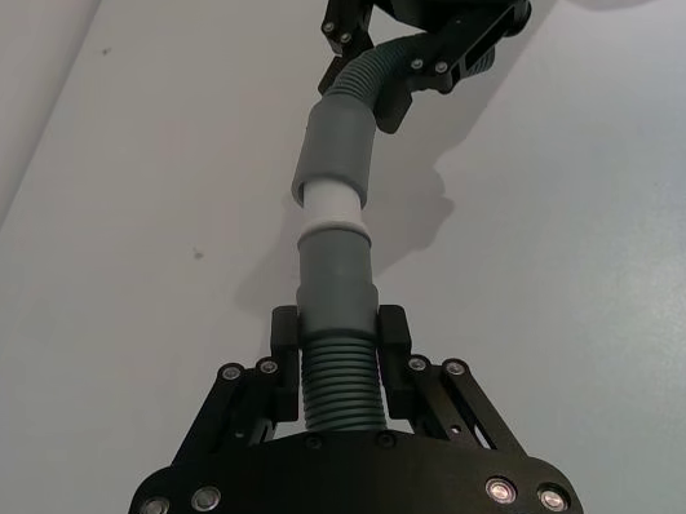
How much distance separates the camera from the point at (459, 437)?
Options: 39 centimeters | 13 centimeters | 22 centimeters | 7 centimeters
13 centimeters
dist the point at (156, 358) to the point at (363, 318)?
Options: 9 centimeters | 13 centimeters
13 centimeters
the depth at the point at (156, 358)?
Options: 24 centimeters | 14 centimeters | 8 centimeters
24 centimeters
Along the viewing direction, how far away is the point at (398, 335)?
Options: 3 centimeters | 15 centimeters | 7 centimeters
15 centimeters
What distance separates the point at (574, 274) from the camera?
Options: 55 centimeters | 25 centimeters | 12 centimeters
25 centimeters
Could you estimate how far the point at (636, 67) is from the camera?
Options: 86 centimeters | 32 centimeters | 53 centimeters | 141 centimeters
32 centimeters
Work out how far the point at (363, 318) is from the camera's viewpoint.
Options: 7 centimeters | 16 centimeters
16 centimeters
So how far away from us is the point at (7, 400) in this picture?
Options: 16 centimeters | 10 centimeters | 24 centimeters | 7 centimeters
24 centimeters
